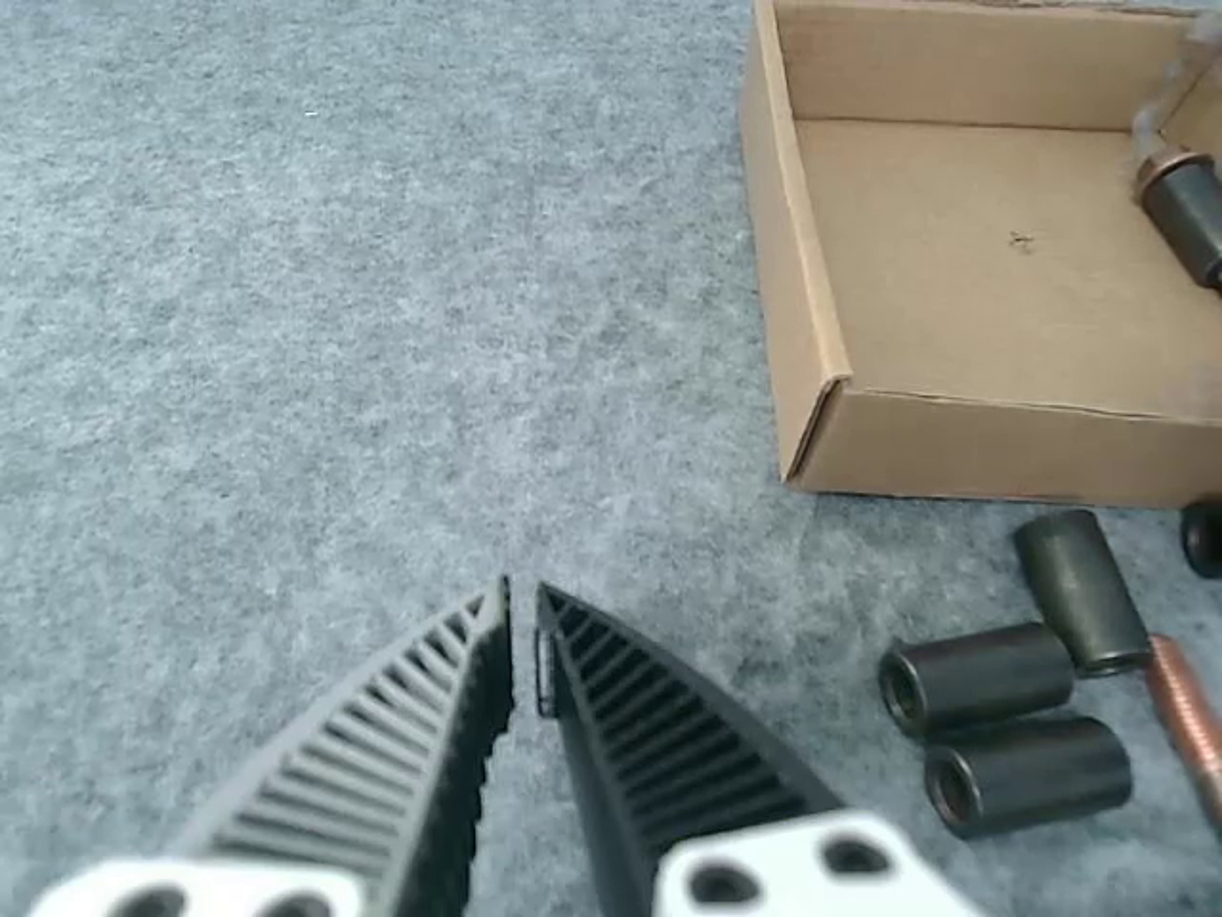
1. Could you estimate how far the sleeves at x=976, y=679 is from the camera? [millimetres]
around 173 mm
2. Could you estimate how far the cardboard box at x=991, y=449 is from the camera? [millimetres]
around 198 mm
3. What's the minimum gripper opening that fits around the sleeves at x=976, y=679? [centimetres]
around 1.7 cm
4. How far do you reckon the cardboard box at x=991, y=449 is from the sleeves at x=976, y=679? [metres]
around 0.054 m
